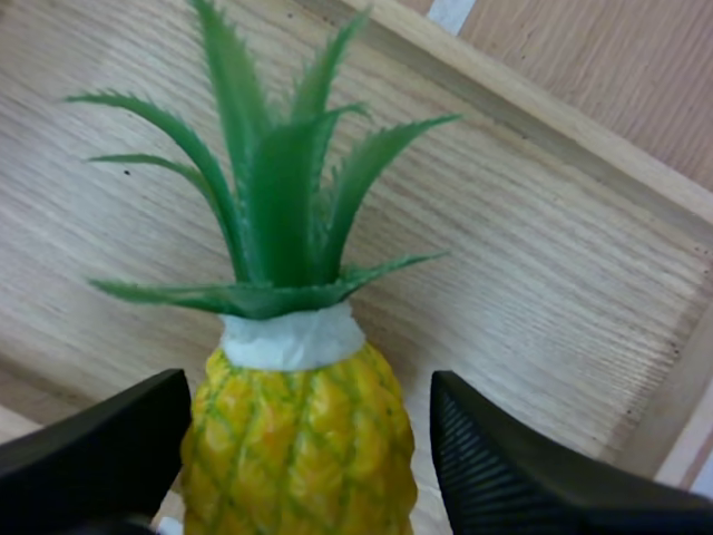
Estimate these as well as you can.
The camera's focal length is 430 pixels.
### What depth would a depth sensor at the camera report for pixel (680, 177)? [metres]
Its depth is about 0.126 m.

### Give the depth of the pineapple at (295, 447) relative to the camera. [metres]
Roughly 0.081 m from the viewpoint.

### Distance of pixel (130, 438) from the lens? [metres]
Somewhere near 0.088 m.

